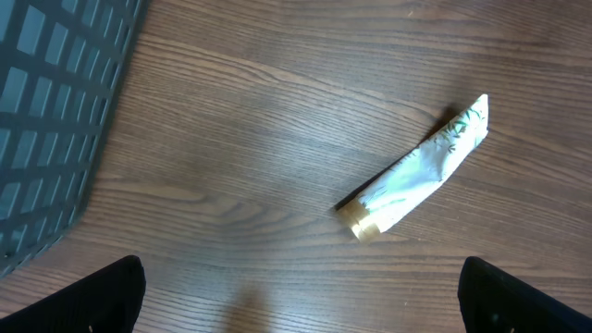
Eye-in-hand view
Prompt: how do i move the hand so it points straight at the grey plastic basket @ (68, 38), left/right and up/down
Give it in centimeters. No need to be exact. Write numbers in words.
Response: Left by fifteen centimetres / up by six centimetres.

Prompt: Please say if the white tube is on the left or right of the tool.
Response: Right.

